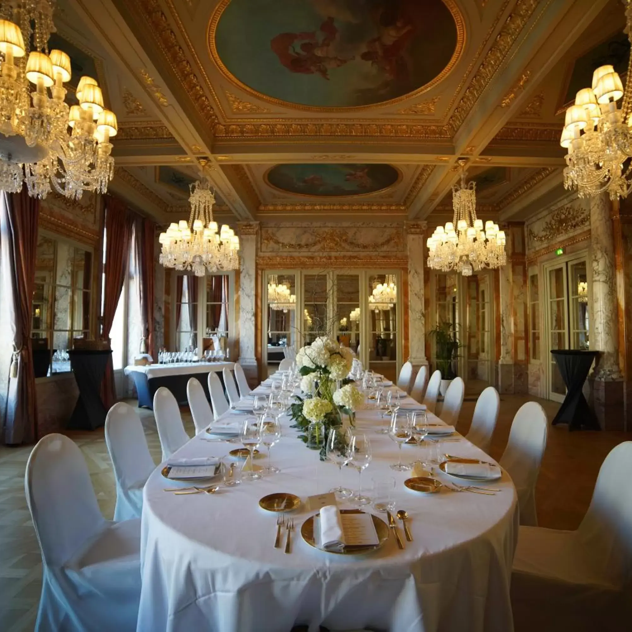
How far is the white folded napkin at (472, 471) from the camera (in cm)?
174.7
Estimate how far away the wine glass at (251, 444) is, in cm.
195.6
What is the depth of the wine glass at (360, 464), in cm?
159.2
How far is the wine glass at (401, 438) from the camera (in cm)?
209.6
